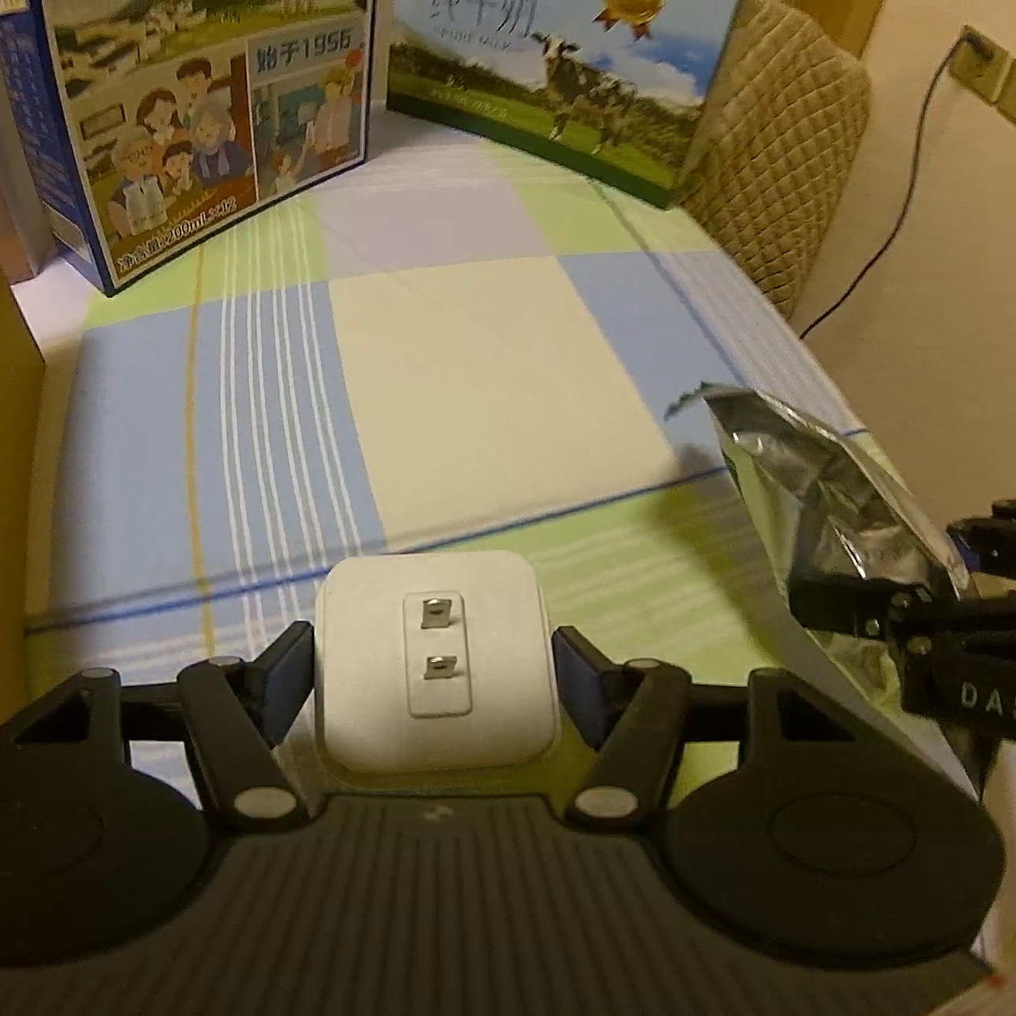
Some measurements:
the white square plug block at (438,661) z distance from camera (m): 0.13
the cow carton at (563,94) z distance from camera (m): 0.37
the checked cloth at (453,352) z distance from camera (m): 0.29
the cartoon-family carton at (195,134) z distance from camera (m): 0.27
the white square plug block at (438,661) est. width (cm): 5
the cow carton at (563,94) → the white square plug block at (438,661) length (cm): 43
